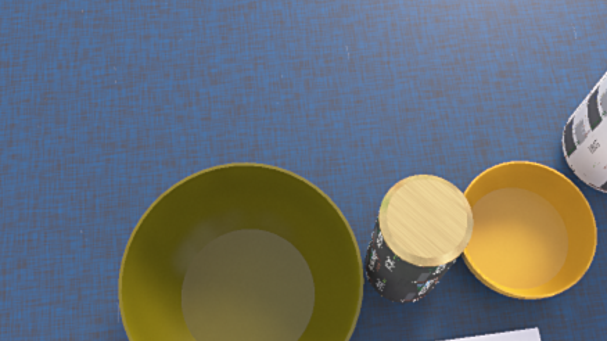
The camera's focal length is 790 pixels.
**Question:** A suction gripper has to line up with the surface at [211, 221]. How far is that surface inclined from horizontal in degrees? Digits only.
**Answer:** 45

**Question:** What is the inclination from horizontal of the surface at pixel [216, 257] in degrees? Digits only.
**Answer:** 0

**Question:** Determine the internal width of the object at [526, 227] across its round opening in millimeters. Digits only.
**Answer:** 92

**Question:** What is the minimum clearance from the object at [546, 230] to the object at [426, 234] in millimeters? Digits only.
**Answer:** 11

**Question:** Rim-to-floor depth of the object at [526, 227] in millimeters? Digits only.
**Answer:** 29

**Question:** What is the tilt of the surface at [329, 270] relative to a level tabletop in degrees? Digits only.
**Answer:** 46

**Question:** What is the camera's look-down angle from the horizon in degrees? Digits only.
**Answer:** 72

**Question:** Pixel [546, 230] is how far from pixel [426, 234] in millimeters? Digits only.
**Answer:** 168

